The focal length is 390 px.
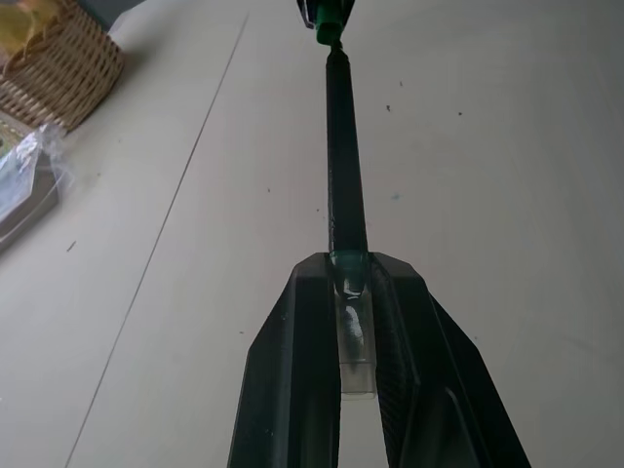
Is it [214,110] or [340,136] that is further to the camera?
[214,110]

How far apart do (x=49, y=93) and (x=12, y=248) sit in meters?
0.18

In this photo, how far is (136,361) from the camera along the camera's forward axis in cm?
22.7

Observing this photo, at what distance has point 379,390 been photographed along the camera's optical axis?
7.6 centimetres

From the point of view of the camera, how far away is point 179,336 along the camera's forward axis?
0.725 ft

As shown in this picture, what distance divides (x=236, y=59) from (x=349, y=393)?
1.208 feet

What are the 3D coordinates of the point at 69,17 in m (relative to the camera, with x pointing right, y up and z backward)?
(-0.267, 0.243, -0.418)

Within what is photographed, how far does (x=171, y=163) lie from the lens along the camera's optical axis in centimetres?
33.1

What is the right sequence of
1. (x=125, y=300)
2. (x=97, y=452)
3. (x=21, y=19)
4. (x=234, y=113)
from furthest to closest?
(x=21, y=19) > (x=234, y=113) > (x=125, y=300) > (x=97, y=452)

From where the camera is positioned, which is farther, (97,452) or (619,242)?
(97,452)

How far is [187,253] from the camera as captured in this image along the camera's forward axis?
0.26m

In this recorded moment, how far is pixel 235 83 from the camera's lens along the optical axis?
0.35 metres

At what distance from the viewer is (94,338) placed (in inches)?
10.08

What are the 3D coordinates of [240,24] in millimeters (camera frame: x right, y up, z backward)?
(-77, 230, -413)

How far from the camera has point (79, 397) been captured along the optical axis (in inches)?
9.18

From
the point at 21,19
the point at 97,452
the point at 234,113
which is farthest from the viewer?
the point at 21,19

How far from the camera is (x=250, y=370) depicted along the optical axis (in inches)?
2.57

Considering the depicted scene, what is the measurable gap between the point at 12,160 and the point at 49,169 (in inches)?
1.99

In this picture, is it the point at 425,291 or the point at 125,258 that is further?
the point at 125,258

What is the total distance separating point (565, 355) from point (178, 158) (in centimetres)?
30.3

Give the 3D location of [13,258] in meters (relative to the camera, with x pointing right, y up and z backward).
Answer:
(-0.300, -0.023, -0.381)

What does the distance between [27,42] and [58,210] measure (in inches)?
7.14

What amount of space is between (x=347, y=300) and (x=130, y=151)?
360 mm
